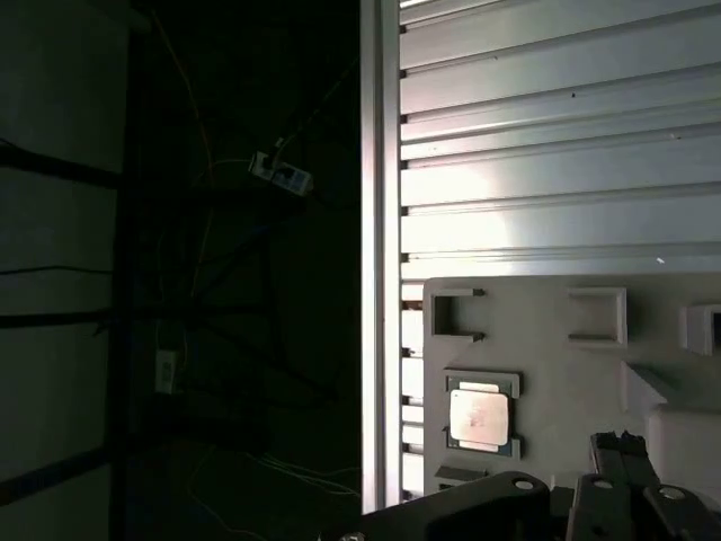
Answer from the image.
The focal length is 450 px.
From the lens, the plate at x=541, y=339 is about 310mm away.
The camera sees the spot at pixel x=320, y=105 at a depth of 1298mm.
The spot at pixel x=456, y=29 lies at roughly 345mm from the camera.
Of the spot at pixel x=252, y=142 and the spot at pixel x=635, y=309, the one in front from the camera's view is the spot at pixel x=635, y=309.
